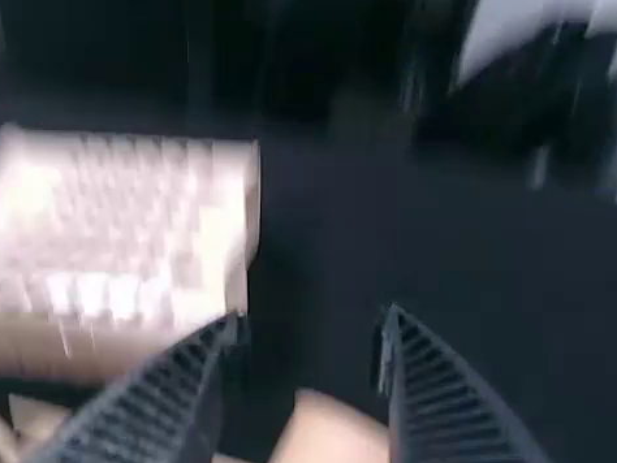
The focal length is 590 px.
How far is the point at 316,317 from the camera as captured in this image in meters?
0.358

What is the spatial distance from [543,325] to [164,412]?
31.5cm

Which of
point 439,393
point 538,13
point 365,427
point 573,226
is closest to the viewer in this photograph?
point 439,393

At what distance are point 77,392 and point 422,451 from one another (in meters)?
0.280

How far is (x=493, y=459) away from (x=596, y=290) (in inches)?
12.97

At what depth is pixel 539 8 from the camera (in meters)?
0.927

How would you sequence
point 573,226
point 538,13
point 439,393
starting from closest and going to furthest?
point 439,393 < point 573,226 < point 538,13

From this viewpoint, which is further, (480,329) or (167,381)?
(480,329)

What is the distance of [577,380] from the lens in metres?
0.343

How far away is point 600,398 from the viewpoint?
0.337m

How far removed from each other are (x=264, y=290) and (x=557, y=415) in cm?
17.8

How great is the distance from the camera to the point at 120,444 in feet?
0.291

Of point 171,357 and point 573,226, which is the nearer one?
point 171,357

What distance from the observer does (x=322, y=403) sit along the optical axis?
32.4cm

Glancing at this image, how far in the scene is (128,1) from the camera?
2.554 feet

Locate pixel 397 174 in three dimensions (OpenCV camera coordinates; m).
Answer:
(0.065, -0.041, 0.433)

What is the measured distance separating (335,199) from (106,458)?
0.339m

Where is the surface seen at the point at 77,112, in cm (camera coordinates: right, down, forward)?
(-18.5, -9.5, 46.5)

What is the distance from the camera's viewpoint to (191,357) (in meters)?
0.111

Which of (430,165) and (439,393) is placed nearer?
(439,393)

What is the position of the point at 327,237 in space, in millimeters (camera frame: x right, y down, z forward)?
(13, 4, 395)

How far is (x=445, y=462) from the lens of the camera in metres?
0.087

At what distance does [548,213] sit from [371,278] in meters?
0.138
